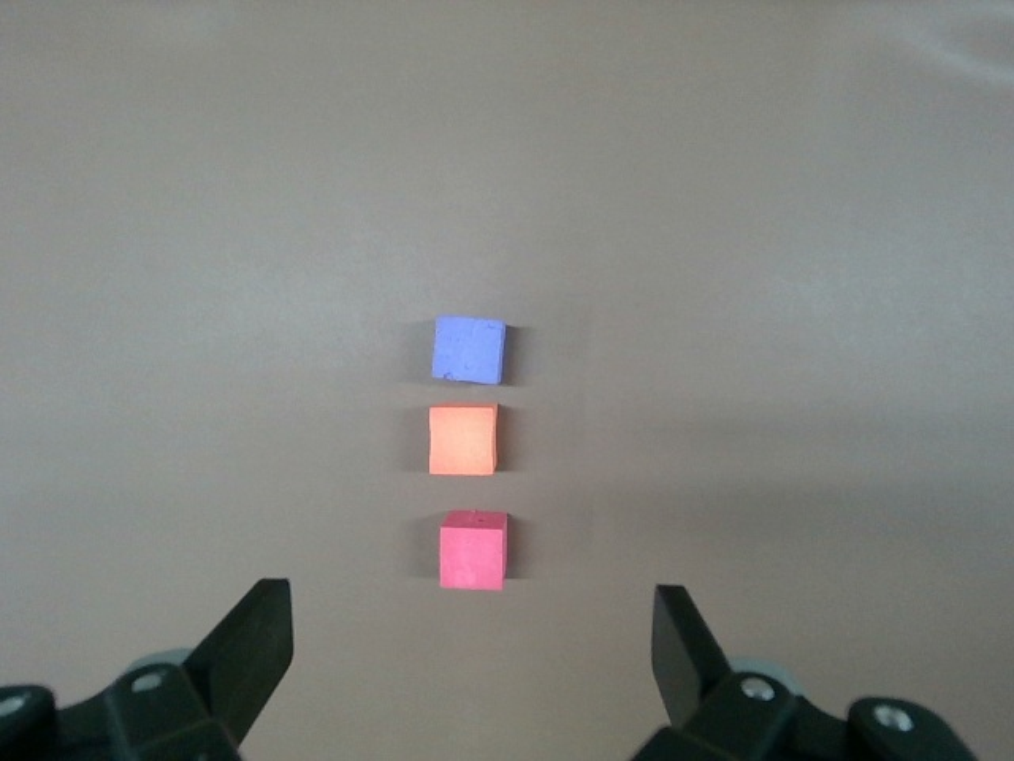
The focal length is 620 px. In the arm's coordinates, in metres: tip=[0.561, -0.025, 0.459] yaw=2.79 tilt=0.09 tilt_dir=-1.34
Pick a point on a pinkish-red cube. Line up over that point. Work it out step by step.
Pinkish-red cube: at (472, 535)
Spot straight below the gripper: (525, 441)
Gap right in the picture ≈ -0.049 m
Gap up in the picture ≈ -0.082 m
Picture right, in the arm's axes = (cos(yaw), sin(yaw)) = (cos(2.79), sin(2.79)) = (-0.939, 0.344)
Picture up, in the arm's axes = (-sin(yaw), cos(yaw)) = (-0.344, -0.939)
Move = gap right · picture right + gap up · picture up = -0.049 · (-0.939, 0.344) + (-0.082) · (-0.344, -0.939) = (0.074, 0.060) m
Goal = tip + move = (0.561, -0.025) + (0.074, 0.060) = (0.635, 0.035) m
Length of the move = √(0.074² + 0.060²) = 0.095 m
Lined up before moving (within 0.02 m)? 0.095 ≥ 0.02, so no
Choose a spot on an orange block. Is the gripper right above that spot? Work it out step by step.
Orange block: at (463, 428)
Spot straight below the gripper: (525, 441)
Gap right in the picture ≈ -0.056 m
Gap up in the picture ≈ 0.018 m
Picture right, in the arm's axes = (cos(yaw), sin(yaw)) = (cos(2.79), sin(2.79)) = (-0.939, 0.344)
Picture up, in the arm's axes = (-sin(yaw), cos(yaw)) = (-0.344, -0.939)
Move = gap right · picture right + gap up · picture up = -0.056 · (-0.939, 0.344) + 0.018 · (-0.344, -0.939) = (0.046, -0.036) m
Goal = tip + move = (0.561, -0.025) + (0.046, -0.036) = (0.607, -0.061) m
Length of the move = √(0.046² + (-0.036)²) = 0.058 m
Lined up (within 0.02 m)? 0.058 ≥ 0.02, so no
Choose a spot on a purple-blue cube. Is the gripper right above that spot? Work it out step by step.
Purple-blue cube: at (469, 341)
Spot straight below the gripper: (525, 441)
Gap right in the picture ≈ -0.048 m
Gap up in the picture ≈ 0.099 m
Picture right, in the arm's axes = (cos(yaw), sin(yaw)) = (cos(2.79), sin(2.79)) = (-0.939, 0.344)
Picture up, in the arm's axes = (-sin(yaw), cos(yaw)) = (-0.344, -0.939)
Move = gap right · picture right + gap up · picture up = -0.048 · (-0.939, 0.344) + 0.099 · (-0.344, -0.939) = (0.011, -0.109) m
Goal = tip + move = (0.561, -0.025) + (0.011, -0.109) = (0.572, -0.134) m
Length of the move = √(0.011² + (-0.109)²) = 0.110 m
Lined up (within 0.02 m)? 0.110 ≥ 0.02, so no
